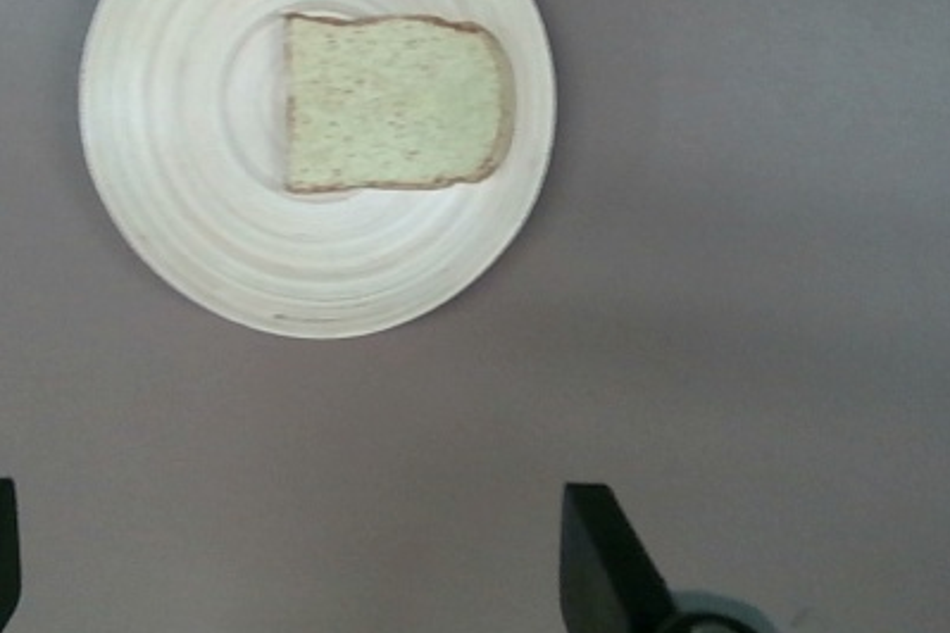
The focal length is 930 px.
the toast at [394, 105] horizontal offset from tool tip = 3.9 cm to the right.
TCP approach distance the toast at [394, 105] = 42.7 cm.
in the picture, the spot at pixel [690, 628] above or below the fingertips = Below.
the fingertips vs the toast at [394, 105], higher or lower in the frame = Lower.
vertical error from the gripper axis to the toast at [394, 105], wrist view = 7.7 cm up.
